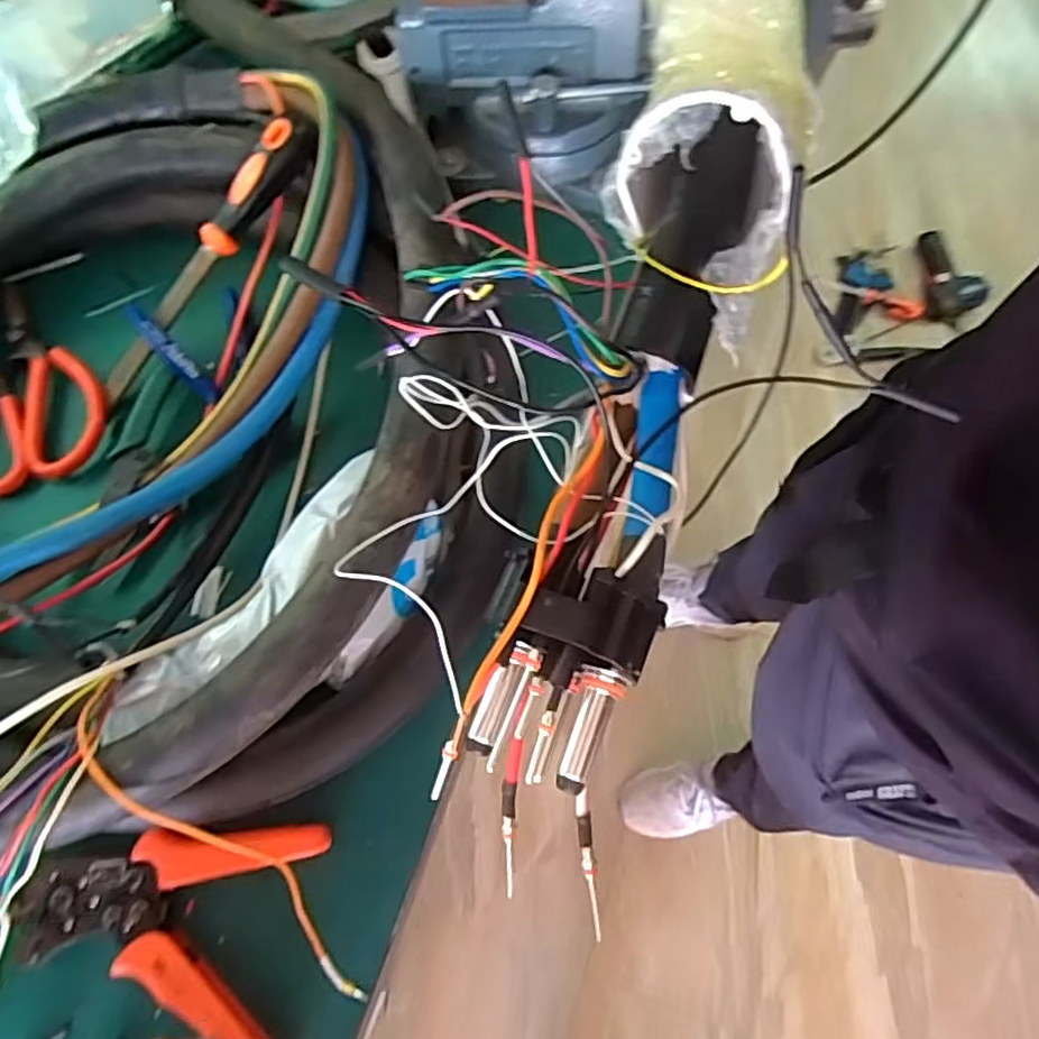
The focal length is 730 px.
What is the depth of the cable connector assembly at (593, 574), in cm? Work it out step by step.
Opposite edges: (758, 128), (592, 926)
True size ~ 31.9 cm
Size in the image = sqrt((758 - 592)**2 + (926 - 128)**2) = 815 px
Depth = focal length * true size / size in the image = 730 * 31.9 / 815 = 28.6 cm
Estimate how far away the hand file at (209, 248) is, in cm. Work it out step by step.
Opposite edges: (292, 126), (110, 405)
True size ~ 23.7 cm
Size in the image = sqrt((292 - 110)**2 + (405 - 126)**2) = 333 px
Depth = focal length * true size / size in the image = 730 * 23.7 / 333 = 52.0 cm
